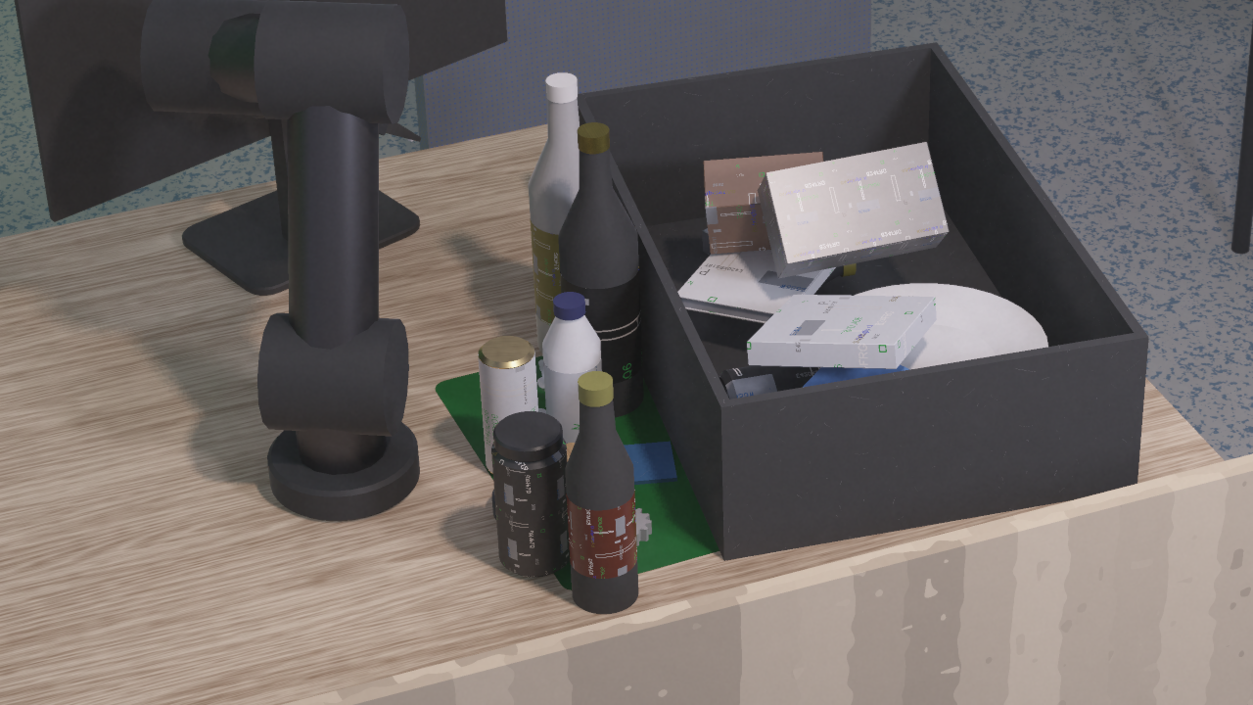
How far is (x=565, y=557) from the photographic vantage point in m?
2.657

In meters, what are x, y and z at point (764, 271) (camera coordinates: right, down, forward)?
(0.139, -0.081, 2.949)

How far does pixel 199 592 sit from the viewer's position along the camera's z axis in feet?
8.716

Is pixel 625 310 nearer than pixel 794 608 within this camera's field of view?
No

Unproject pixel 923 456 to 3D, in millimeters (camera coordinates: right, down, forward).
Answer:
(270, 95, 2659)

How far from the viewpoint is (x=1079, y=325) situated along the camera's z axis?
2.797 meters

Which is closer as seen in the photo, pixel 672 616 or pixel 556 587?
pixel 672 616

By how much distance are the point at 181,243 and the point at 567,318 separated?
0.610 meters

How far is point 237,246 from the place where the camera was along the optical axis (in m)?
3.142

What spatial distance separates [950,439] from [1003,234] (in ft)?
1.284

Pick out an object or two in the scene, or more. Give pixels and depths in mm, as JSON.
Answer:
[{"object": "box", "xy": [852, 210], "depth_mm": 2854}, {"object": "tile", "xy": [652, 462], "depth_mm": 2794}]

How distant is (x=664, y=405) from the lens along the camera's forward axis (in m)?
2.837

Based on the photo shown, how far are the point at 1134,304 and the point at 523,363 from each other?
1.923 meters

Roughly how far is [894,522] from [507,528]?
35.8 centimetres

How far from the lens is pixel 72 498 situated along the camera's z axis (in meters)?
2.784

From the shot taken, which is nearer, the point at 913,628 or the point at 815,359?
the point at 913,628

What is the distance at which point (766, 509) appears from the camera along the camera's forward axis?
264.9 centimetres

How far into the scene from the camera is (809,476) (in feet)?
8.662
